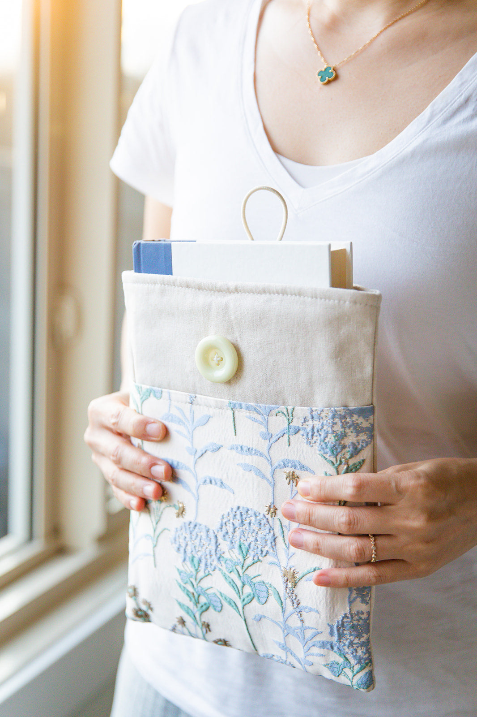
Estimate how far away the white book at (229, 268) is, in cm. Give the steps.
Edges: (134, 263), (352, 265)
Actual span ≈ 18.3 cm
Span in the image = √((352 − 134)² + (265 − 263)²) = 218 px
Focal length ≈ 570 px
Depth = focal length × actual span / span in the image = 570 × 18.3 / 218 = 47.8 cm
